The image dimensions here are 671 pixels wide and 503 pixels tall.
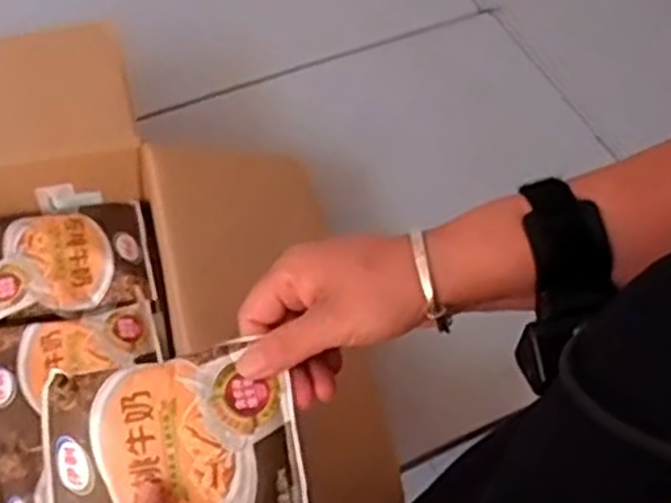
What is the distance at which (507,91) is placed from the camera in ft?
2.81

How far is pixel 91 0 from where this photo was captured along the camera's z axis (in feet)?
3.25

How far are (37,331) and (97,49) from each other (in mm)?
232

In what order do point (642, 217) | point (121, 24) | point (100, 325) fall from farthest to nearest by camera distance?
point (121, 24), point (100, 325), point (642, 217)

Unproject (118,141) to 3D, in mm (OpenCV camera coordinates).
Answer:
(-169, -86, 647)

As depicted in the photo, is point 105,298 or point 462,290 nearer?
point 462,290

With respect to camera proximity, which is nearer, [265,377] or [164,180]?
[265,377]

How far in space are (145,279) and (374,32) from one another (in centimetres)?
47.4

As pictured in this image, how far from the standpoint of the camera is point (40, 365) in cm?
60.3

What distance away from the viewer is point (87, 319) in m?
0.62

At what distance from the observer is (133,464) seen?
426mm

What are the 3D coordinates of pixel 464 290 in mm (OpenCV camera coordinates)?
(64, 19, 423)

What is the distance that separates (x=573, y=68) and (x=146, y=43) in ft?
1.65

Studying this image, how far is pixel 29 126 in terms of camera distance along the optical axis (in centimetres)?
65.2

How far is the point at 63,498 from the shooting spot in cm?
43.6

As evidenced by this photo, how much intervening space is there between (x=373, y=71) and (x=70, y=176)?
1.015 ft

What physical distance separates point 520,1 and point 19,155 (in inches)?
21.86

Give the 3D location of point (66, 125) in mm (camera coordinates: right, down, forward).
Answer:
(-214, -100, 654)

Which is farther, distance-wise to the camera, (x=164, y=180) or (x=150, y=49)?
(x=150, y=49)

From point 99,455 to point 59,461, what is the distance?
2.4cm

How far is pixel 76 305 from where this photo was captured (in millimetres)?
634

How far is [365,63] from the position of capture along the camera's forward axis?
80.9cm

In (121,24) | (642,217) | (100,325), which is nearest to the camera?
(642,217)
